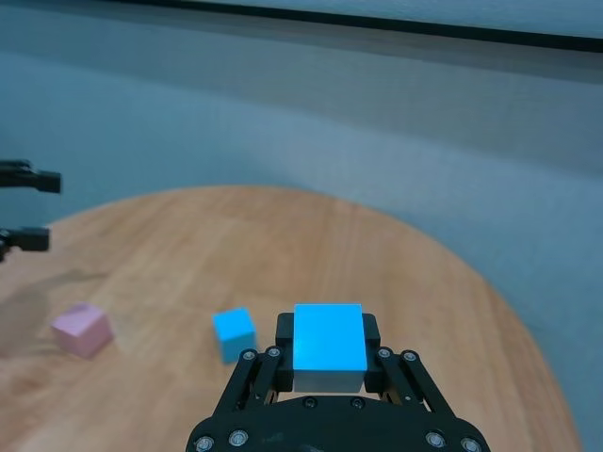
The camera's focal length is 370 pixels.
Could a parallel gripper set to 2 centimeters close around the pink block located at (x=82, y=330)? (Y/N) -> N.
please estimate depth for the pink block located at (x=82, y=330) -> 30.0 centimeters or so.
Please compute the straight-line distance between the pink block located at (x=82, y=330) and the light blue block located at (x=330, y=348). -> My estimate is 24.9 centimeters.
